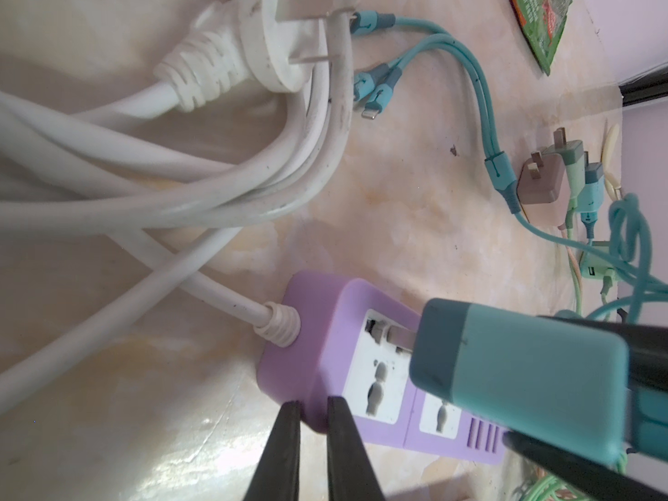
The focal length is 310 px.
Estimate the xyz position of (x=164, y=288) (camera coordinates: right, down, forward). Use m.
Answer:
(-0.045, 0.009, 0.079)

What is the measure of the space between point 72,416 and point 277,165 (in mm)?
85

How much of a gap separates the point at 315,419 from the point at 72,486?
0.07 meters

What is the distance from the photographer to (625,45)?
552mm

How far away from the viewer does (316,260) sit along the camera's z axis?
13.3 centimetres

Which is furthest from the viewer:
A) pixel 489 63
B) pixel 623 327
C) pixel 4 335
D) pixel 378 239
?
pixel 489 63

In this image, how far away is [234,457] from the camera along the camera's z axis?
0.11 metres

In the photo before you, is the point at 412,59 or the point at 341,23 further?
the point at 412,59

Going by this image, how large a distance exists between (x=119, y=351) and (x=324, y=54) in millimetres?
105

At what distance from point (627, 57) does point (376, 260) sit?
28.46 inches

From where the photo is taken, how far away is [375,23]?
14.5cm

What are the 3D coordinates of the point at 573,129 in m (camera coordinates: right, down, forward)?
(0.290, -0.139, 0.394)

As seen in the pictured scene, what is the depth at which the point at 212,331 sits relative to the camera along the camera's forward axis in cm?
10.4

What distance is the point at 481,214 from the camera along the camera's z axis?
235mm

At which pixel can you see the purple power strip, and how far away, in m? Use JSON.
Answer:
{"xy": [323, 357], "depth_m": 0.097}

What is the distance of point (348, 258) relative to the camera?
0.15 metres

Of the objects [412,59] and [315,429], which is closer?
[315,429]

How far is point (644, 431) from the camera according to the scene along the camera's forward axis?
0.269ft
